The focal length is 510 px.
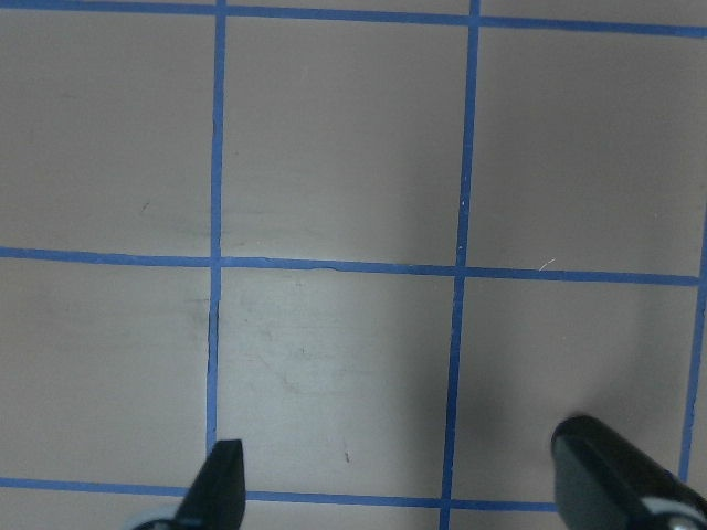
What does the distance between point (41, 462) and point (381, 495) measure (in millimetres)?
349

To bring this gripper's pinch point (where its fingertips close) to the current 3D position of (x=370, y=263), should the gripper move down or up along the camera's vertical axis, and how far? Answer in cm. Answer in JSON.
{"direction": "up", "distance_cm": 5.9}

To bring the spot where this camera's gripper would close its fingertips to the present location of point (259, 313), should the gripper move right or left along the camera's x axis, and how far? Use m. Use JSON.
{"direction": "left", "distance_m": 0.110}

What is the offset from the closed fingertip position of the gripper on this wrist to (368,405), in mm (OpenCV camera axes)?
(-2, 84, 352)

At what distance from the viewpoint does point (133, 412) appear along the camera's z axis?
51.4cm

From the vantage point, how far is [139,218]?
19.62 inches

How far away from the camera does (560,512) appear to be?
0.141m

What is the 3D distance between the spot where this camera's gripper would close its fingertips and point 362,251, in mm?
347

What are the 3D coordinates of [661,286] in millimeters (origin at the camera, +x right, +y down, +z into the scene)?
(298, 22, 502)

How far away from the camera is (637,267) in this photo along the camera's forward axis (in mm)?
501

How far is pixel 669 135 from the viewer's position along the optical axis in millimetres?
491

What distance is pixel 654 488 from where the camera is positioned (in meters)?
0.370

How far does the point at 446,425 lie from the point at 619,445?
0.155 meters

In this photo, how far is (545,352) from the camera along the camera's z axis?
19.99 inches

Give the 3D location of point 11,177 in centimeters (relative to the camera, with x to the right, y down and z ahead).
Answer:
(-33.8, -8.5, 49.5)

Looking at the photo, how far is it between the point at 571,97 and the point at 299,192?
27.6 centimetres

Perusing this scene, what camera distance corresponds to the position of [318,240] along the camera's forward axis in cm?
50.0

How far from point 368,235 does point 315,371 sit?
0.477 ft

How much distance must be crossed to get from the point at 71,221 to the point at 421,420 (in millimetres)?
398

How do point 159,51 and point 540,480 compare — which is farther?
point 540,480

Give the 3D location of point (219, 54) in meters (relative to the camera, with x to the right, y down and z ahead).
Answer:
(-0.132, -0.199, 0.485)

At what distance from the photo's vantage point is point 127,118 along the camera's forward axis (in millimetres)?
491

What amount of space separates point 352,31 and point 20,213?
368 mm

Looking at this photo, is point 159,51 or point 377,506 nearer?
point 159,51
